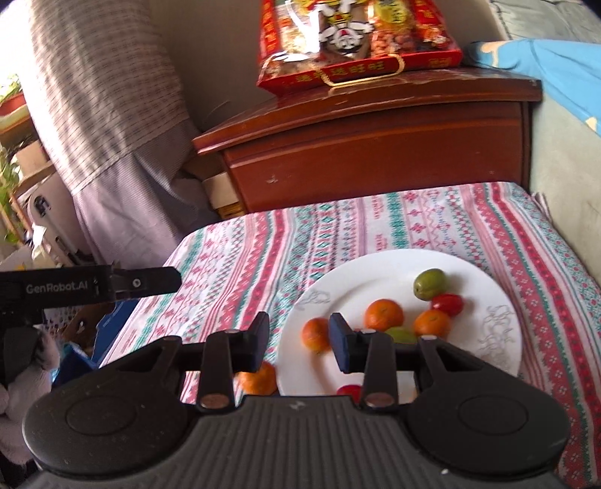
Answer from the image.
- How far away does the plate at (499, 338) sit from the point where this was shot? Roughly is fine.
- Roughly 17 cm.
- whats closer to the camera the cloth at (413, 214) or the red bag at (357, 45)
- The cloth.
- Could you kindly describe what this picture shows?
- A black robot gripper reaches towards a table with a patterned cloth, where small orange, green and red fruits lie on and beside a white plate, with a brown wooden cabinet behind.
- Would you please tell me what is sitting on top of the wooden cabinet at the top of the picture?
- It is a red package with colourful pictures on it and a gold-coloured handle.
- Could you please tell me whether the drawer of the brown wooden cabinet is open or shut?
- It is shut.
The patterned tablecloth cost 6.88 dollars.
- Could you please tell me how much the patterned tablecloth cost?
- The patterned tablecloth cost 6.88 dollars.
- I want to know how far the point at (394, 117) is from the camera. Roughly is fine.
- Roughly 30 cm.
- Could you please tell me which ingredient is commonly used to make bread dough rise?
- Yeast.
